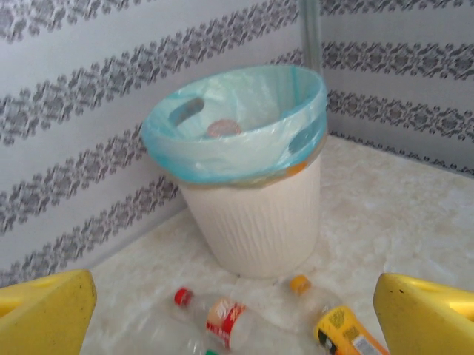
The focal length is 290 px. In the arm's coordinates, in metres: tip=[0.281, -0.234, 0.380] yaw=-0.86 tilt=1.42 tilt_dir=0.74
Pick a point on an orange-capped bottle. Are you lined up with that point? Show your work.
Orange-capped bottle: at (337, 327)
Going straight down, the gripper lands: below the image
Error right in the image ≈ 0.076 m
Error up in the image ≈ 0.138 m
Image right, in the arm's axes = (cos(yaw), sin(yaw)) = (cos(-0.86), sin(-0.86)) = (0.652, -0.758)
Image up, in the arm's axes = (-sin(yaw), cos(yaw)) = (0.758, 0.652)
Move = error right × image right + error up × image up = 0.076 × (0.652, -0.758) + 0.138 × (0.758, 0.652) = (0.154, 0.032) m
New position = tip + move = (0.281, -0.234) + (0.154, 0.032) = (0.435, -0.202) m
Distance to move = √(0.154² + 0.032²) = 0.157 m
Lined up (within 0.02 m)? 0.157 ≥ 0.02, so no
